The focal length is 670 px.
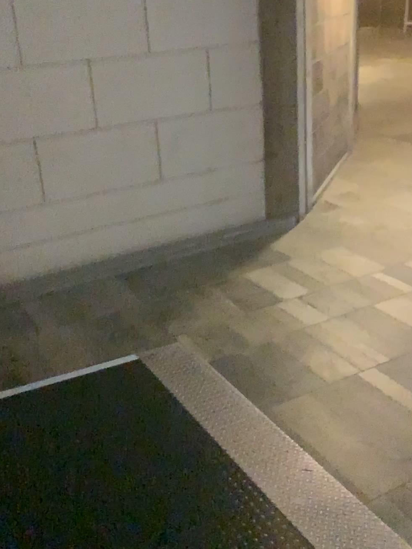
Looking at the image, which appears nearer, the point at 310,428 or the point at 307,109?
the point at 310,428

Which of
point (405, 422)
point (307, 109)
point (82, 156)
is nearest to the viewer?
point (405, 422)

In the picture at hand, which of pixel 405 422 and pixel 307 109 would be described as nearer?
pixel 405 422

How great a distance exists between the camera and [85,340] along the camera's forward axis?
333 centimetres

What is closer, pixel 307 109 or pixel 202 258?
pixel 202 258

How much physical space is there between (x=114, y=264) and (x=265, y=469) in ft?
7.04

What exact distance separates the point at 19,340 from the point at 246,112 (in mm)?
2146

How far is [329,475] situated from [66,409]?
3.51ft

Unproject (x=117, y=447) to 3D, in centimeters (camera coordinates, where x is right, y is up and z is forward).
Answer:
(-32, -63, 250)

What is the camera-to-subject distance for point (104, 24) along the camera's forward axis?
3801 mm

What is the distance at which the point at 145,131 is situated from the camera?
13.6 feet

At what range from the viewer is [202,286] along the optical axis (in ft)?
12.6

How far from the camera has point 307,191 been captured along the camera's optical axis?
488 cm

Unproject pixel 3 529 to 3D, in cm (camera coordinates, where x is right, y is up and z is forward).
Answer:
(-62, -78, 212)

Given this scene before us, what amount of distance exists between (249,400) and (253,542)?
0.78 meters

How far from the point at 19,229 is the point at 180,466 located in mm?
2093

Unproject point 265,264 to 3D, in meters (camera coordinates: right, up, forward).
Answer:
(0.36, 0.06, 4.07)

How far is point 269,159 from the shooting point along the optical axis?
15.2 ft

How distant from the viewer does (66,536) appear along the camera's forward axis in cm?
211

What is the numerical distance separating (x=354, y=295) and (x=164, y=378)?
3.98ft

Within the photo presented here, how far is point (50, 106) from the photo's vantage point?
381 cm

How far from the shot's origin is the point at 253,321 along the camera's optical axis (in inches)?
134

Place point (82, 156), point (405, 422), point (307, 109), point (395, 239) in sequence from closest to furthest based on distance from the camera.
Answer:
point (405, 422), point (82, 156), point (395, 239), point (307, 109)
